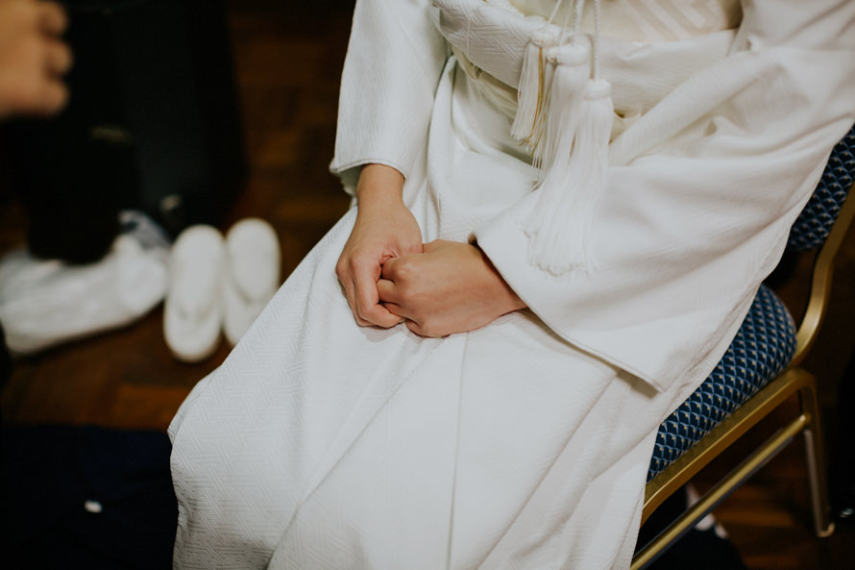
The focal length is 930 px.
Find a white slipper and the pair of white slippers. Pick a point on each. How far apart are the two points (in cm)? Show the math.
White slipper: at (195, 293), depth: about 130.9 cm
Pair of white slippers: at (219, 285), depth: about 136.0 cm
Difference across the image: about 2.5 cm
Depth difference = 136.0 - 130.9 = 5.1 cm
Straight-line distance = sqrt(difference across the image^2 + depth difference^2) = sqrt(2.5^2 + 5.1^2) = 5.7 cm
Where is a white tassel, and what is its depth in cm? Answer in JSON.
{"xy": [574, 187], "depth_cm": 69.9}
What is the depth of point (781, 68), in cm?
66.9
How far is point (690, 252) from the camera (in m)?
0.69
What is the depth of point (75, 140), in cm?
137.4
